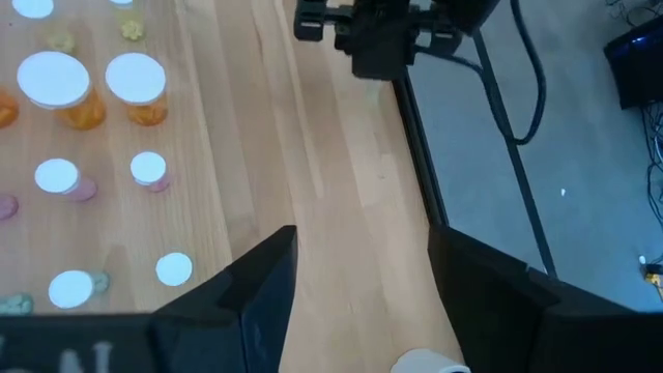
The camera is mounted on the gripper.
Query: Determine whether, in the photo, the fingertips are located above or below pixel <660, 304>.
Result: above
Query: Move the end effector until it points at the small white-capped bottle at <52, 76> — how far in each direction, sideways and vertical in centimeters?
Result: 22.8 centimeters to the left / 4.5 centimeters up
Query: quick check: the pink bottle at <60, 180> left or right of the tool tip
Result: left
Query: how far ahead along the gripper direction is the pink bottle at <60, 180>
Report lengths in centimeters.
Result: approximately 14.2 centimeters
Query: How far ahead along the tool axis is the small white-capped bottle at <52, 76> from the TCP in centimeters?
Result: approximately 17.8 centimeters
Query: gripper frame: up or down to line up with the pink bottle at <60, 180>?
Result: down
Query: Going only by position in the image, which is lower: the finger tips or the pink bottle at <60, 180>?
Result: the finger tips
